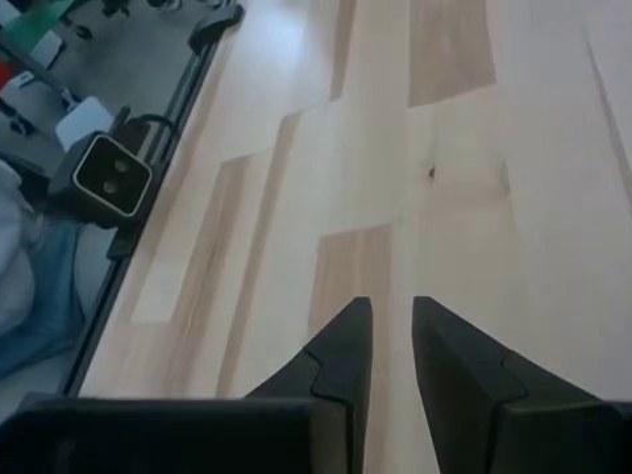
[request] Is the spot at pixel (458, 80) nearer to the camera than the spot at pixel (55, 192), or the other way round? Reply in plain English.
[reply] That would be the spot at pixel (458, 80).
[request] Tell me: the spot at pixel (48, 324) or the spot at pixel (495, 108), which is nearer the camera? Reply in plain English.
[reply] Looks like the spot at pixel (495, 108).
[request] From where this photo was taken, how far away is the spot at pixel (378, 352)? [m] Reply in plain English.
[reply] The camera is 0.167 m from the spot at pixel (378, 352).
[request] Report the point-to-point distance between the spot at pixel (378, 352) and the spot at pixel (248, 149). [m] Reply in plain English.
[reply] Around 0.171 m, point to point.
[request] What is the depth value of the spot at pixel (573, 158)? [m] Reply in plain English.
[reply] Maybe 0.166 m.
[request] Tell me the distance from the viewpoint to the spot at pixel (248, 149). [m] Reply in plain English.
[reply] About 0.286 m from the camera.
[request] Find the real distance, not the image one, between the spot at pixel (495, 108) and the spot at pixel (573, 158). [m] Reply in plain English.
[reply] Approximately 0.049 m.
